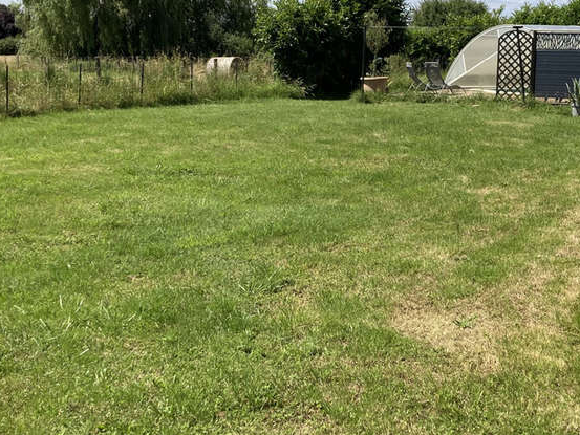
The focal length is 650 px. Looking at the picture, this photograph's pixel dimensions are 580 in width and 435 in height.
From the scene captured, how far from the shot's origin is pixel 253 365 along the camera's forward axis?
3.23 meters

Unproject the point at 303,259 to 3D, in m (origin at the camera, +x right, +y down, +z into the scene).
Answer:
(0.10, 0.29, 4.68)

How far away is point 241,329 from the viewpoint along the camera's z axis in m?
3.59

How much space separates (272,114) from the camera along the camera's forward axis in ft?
45.7

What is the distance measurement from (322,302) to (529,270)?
5.02 feet

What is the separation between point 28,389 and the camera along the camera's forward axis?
3.02 meters

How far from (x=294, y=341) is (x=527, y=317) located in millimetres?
1360

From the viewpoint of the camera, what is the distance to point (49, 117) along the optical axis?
13296mm

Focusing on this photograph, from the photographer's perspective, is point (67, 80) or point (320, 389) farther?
point (67, 80)

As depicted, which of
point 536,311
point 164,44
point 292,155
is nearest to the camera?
point 536,311

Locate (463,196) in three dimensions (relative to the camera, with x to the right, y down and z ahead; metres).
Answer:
(1.74, -0.22, 6.46)

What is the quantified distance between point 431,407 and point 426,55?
23.2 metres

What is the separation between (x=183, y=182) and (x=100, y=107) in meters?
9.05

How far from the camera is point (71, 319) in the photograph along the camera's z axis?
3.71 m

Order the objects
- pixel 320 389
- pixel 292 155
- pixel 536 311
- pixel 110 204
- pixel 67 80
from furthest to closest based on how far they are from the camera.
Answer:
pixel 67 80
pixel 292 155
pixel 110 204
pixel 536 311
pixel 320 389

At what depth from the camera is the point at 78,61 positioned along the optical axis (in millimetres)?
15931

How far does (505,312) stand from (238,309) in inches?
60.7

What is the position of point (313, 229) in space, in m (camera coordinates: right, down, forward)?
(0.19, 0.08, 5.38)

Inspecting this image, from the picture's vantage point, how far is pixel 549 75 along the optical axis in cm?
1670

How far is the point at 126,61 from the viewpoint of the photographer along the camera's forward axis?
1723 centimetres

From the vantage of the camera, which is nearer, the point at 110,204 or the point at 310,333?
the point at 310,333

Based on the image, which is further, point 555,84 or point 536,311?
point 555,84

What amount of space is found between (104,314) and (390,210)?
3042mm
